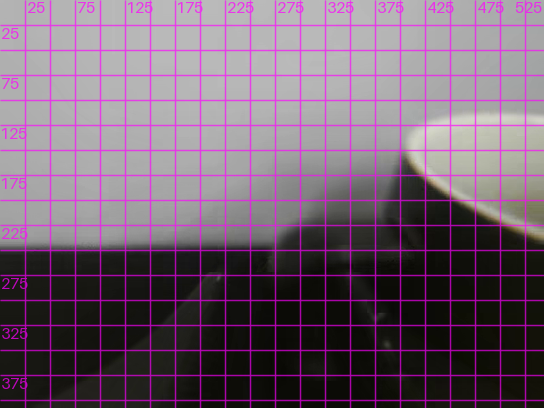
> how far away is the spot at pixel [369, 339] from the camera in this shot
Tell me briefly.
Approximately 8.4 cm.
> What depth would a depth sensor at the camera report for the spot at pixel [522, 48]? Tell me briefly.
Around 23.1 cm.
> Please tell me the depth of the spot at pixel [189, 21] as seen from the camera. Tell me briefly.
Maybe 20.5 cm.
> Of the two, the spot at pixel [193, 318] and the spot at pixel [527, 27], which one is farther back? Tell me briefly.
It's the spot at pixel [527, 27].
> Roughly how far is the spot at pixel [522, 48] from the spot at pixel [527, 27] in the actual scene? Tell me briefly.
~1.1 cm
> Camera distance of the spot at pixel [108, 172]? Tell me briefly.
It's roughly 24.1 cm from the lens.
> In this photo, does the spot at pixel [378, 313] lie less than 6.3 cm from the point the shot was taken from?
No
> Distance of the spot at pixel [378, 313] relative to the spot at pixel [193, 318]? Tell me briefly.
Straight line: 4.0 cm.
